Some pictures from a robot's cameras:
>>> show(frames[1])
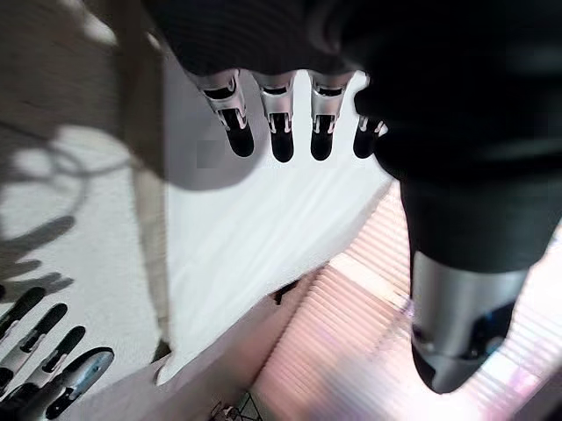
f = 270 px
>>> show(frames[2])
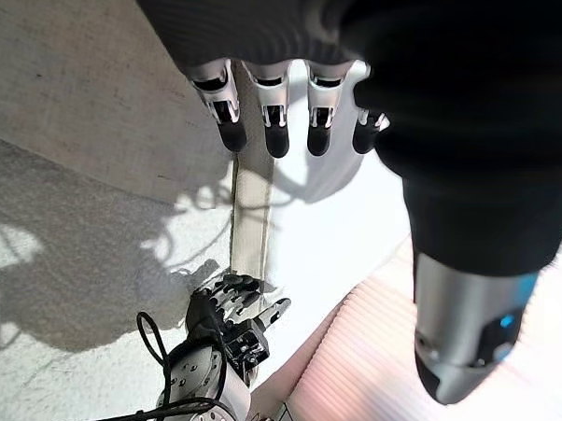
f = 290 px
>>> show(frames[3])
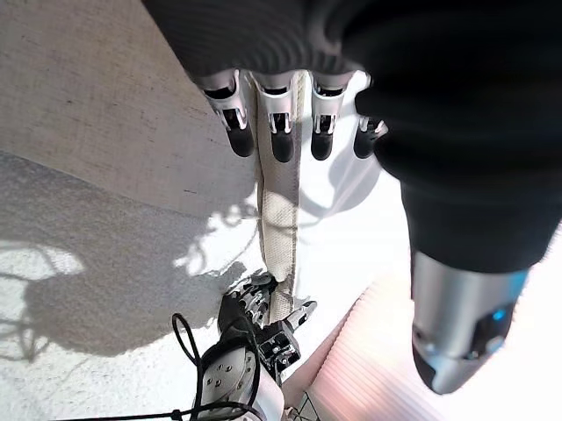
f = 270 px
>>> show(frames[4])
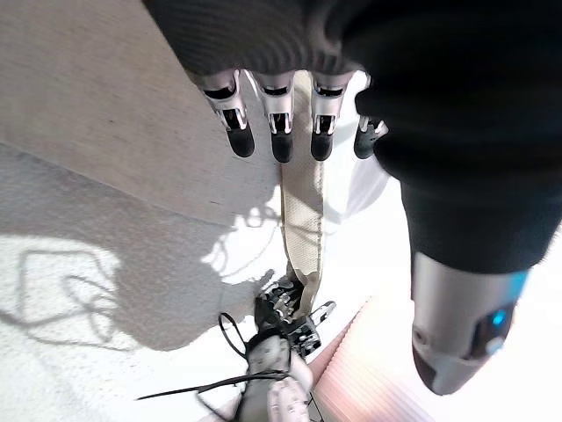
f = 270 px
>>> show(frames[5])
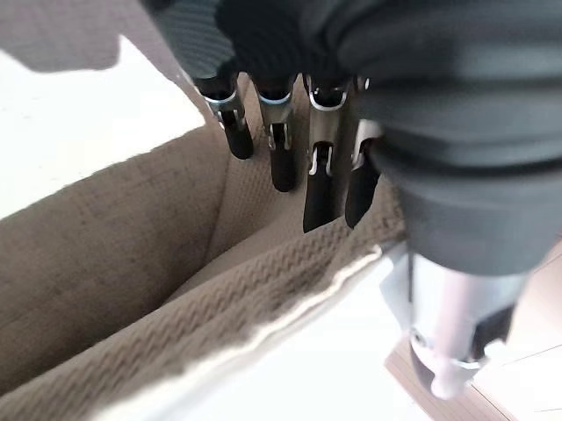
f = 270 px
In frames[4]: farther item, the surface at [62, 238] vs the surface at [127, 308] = The surface at [127, 308]
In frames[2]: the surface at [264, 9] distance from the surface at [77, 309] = 0.34 m
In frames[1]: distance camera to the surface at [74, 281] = 0.30 m
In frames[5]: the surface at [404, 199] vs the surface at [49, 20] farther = The surface at [49, 20]
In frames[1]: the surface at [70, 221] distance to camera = 0.26 m
